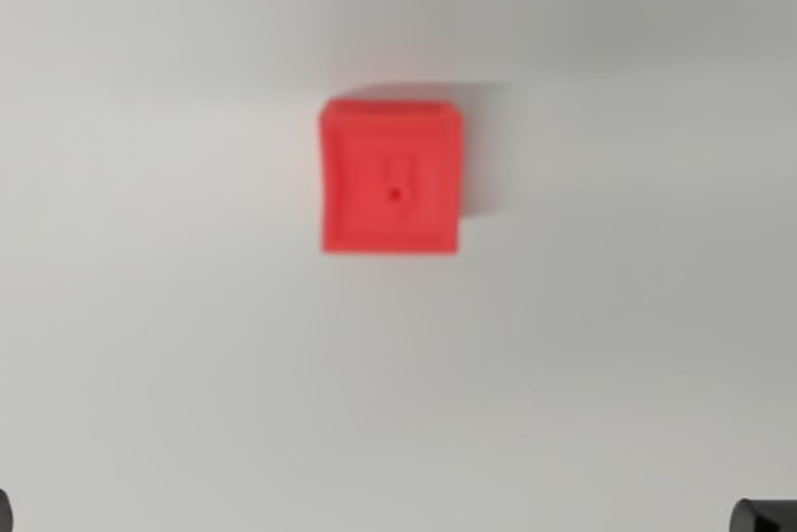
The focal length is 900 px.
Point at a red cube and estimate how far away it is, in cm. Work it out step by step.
Position in the image: (394, 153)
Opposite edges: (324, 176), (461, 176)
Apparent size = 461 - 324 = 137 px
True size ≈ 5.2 cm
Depth = focal length × true size / apparent size = 900 × 5.2 / 137 = 34.2 cm
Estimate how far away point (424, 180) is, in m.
0.343
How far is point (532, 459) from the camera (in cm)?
43.2
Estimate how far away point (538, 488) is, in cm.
43.7
